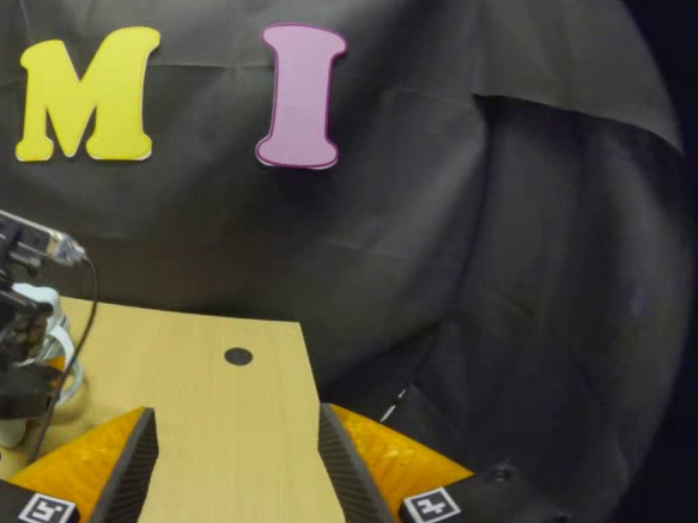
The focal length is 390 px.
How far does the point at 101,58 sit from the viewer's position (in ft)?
1.938

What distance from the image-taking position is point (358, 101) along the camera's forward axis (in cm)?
74.0

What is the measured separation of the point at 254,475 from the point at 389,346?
0.569 metres

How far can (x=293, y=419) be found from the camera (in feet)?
1.957

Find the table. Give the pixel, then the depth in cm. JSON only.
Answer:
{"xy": [224, 491], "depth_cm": 42.3}

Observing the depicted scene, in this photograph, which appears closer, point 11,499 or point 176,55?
point 11,499

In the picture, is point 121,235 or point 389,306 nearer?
point 121,235

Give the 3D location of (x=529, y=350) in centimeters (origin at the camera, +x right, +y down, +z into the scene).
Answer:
(42.0, 20.5, 79.6)

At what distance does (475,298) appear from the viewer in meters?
0.939

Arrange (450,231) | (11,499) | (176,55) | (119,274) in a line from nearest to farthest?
(11,499) → (176,55) → (119,274) → (450,231)

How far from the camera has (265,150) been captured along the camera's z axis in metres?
0.716

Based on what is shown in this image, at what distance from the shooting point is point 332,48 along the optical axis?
677 millimetres

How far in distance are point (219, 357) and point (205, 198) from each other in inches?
14.28

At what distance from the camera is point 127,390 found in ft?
1.811

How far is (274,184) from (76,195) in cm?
43.8

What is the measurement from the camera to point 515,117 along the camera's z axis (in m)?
0.818

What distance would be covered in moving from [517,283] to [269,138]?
63.2 cm

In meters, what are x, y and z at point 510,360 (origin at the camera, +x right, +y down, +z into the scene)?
(0.392, 0.243, 0.836)
